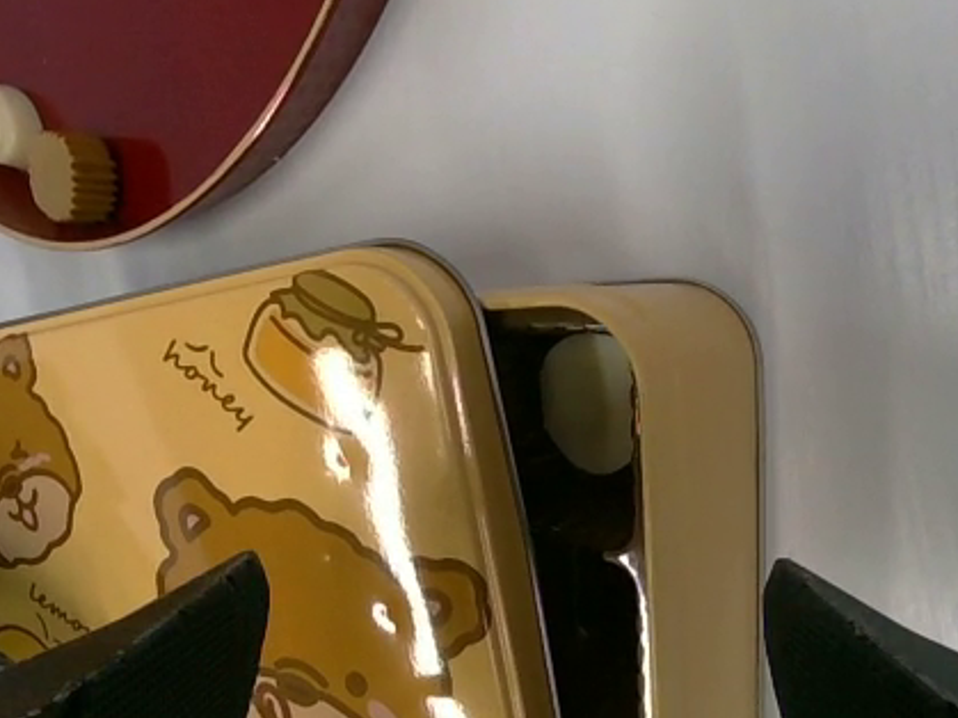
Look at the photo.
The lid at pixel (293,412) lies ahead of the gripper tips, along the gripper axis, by three centimetres.
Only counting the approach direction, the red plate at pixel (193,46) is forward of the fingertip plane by nineteen centimetres.
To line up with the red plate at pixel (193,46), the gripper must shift left.
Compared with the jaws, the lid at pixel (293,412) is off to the left.
